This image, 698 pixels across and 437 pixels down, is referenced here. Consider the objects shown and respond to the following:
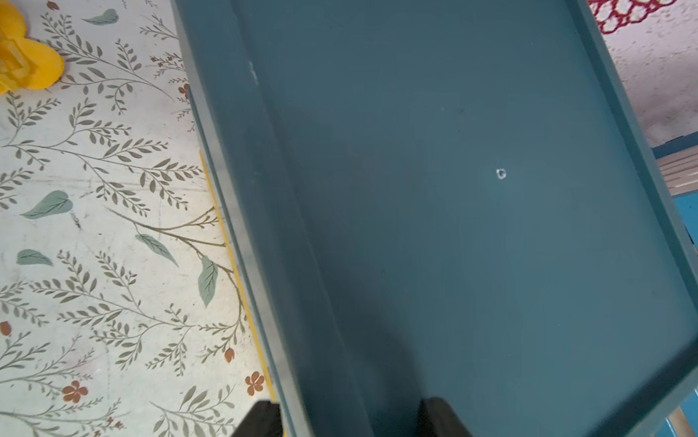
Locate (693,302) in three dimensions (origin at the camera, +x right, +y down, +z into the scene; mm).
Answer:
(157, 36, 146)

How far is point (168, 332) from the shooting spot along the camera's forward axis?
0.882 feet

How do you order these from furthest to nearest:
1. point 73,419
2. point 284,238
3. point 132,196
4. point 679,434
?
1. point 679,434
2. point 132,196
3. point 73,419
4. point 284,238

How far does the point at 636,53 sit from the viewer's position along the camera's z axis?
40.3 cm

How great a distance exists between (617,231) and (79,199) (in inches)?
14.04

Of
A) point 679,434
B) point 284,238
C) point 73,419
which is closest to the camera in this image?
point 284,238

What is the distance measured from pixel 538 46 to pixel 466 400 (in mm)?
143

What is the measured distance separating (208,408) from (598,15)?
1.731 feet

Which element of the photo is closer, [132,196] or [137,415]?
[137,415]

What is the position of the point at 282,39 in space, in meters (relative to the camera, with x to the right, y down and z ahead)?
(-0.021, -0.053, 0.108)

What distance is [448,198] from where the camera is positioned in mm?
115

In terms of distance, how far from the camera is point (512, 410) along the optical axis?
10.4 cm

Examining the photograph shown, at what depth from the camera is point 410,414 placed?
93 millimetres

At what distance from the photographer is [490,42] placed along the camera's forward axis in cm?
14.0

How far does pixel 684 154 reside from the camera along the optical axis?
43.2 cm

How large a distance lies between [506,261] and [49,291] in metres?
0.31

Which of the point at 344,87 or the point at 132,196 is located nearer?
the point at 344,87

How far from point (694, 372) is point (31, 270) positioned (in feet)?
1.30

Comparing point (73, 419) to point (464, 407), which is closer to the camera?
point (464, 407)

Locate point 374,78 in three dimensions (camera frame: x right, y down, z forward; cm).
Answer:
(0.9, -4.5, 11.6)

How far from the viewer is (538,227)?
12.7cm

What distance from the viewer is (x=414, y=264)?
4.13 inches

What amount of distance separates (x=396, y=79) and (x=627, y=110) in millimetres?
122
